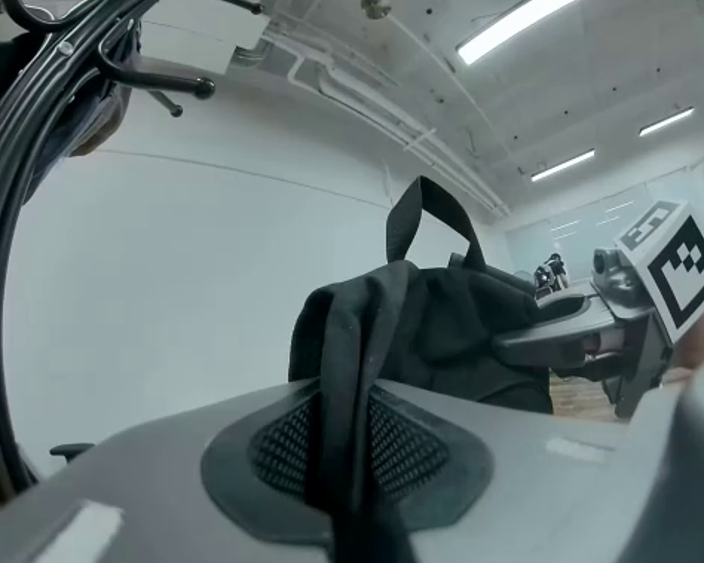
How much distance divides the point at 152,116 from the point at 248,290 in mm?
1235

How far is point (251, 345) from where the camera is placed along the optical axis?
1.072 metres

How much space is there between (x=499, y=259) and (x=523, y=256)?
2.001 ft

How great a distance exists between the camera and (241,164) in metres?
1.200

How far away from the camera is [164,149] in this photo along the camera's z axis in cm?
88.9

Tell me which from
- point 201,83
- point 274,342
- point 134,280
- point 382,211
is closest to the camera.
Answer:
point 201,83

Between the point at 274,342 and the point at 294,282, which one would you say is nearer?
the point at 274,342

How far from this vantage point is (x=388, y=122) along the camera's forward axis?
5.480 ft

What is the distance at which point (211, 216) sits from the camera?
1.042 metres

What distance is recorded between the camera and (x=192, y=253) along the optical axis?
0.955 metres

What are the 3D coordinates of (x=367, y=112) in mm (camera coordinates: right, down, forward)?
(142, -1341, 1512)

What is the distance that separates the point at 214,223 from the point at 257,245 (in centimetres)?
26.8

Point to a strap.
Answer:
(342, 461)

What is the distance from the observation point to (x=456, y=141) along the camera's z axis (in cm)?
285.4

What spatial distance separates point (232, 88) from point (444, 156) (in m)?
2.237

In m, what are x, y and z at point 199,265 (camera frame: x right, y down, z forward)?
(-0.757, -0.077, 0.972)

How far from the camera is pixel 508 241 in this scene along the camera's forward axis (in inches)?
172.23

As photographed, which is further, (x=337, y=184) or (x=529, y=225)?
(x=529, y=225)
